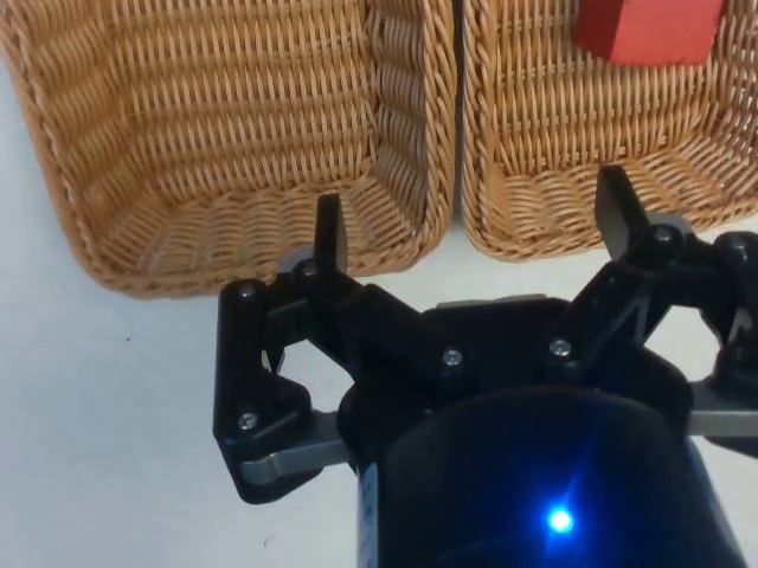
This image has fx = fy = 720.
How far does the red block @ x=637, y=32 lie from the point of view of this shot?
Approximately 13.7 in
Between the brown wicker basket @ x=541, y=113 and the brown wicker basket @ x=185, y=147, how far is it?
Approximately 8.0 in
